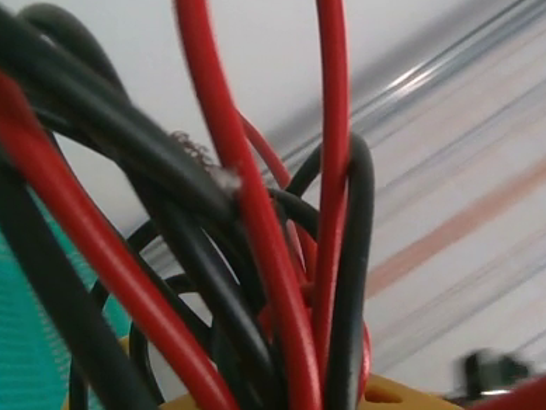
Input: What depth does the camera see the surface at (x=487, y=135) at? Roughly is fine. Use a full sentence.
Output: Seen from the camera, the surface at (x=487, y=135) lies at a depth of 87 cm.
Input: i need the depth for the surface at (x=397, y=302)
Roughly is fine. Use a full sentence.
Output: The distance from the camera to the surface at (x=397, y=302) is 84 cm.
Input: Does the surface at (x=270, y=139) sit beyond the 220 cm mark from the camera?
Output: No
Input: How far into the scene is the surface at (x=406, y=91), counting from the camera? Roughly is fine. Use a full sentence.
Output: The surface at (x=406, y=91) is at a depth of 93 cm.
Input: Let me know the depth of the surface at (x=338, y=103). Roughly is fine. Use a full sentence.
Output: From the viewpoint of this photo, the surface at (x=338, y=103) is 8 cm away.
